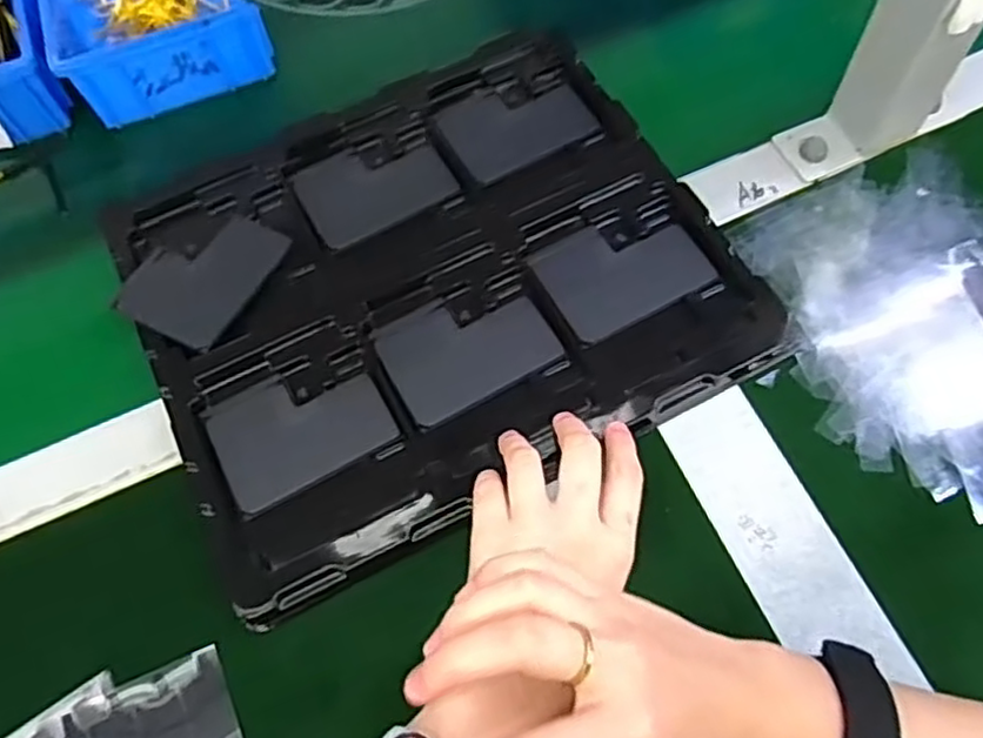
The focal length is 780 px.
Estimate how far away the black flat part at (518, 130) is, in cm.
51.2
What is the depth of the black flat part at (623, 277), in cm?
45.1
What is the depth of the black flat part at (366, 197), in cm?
48.9
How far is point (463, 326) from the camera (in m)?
0.445
